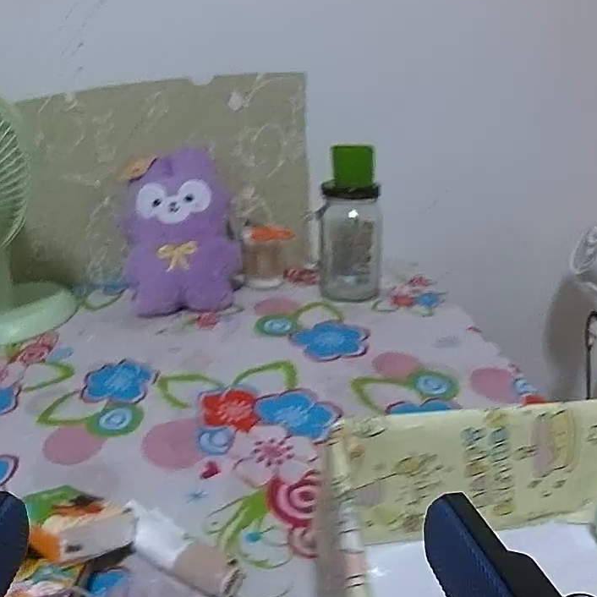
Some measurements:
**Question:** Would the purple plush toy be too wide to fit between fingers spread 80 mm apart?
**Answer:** Yes.

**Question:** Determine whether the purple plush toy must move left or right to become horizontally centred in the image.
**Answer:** Right.

